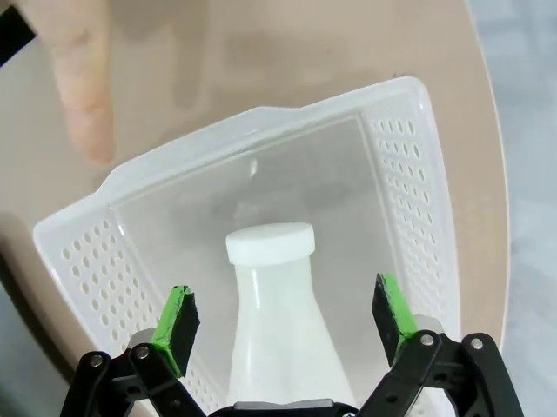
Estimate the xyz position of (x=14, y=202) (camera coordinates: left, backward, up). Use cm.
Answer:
(23.5, -20.8, 1.2)

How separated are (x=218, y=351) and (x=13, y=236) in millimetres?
221

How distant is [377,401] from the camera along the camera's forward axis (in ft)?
0.216

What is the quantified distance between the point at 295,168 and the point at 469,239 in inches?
6.16

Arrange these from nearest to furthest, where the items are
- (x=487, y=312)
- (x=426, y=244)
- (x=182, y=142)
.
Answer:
(x=182, y=142) → (x=426, y=244) → (x=487, y=312)

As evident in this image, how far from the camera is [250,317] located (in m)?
0.182

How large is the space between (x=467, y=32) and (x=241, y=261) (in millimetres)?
231

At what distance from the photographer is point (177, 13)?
173 millimetres

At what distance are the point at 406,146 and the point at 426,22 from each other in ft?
0.365

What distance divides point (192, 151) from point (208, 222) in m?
0.094

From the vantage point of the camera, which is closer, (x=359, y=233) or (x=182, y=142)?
(x=182, y=142)

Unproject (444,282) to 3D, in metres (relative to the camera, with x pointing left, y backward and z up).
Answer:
(-0.092, -0.157, -0.037)

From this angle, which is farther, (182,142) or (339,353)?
(339,353)

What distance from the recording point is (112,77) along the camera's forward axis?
184 mm

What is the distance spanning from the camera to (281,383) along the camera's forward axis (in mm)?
180

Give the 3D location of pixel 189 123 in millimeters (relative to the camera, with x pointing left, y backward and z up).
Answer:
(60, -197, 61)

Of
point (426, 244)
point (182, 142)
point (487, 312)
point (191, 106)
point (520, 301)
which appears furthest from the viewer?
point (520, 301)

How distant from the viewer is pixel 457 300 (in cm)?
15.6

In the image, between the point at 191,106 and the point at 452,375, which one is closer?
the point at 452,375

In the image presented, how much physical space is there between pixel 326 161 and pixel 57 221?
0.168 m

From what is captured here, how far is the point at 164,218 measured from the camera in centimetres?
21.5

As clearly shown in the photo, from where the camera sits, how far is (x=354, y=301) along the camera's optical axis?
0.240 metres

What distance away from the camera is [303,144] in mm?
203
